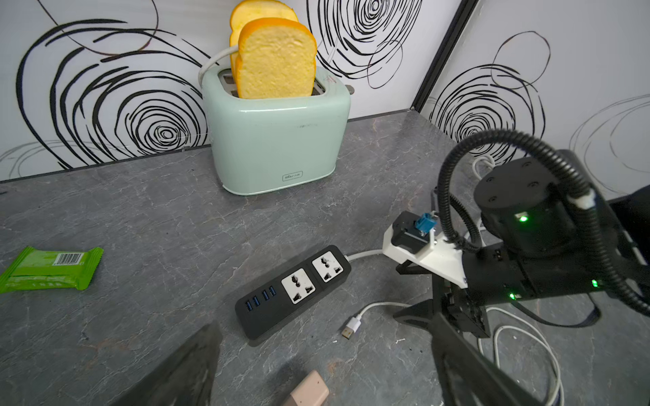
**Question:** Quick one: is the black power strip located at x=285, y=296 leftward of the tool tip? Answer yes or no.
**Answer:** yes

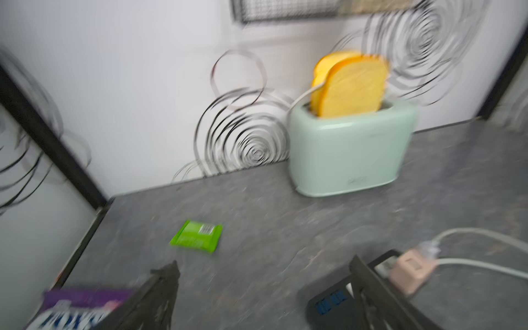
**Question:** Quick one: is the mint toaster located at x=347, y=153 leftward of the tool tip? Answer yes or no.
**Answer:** no

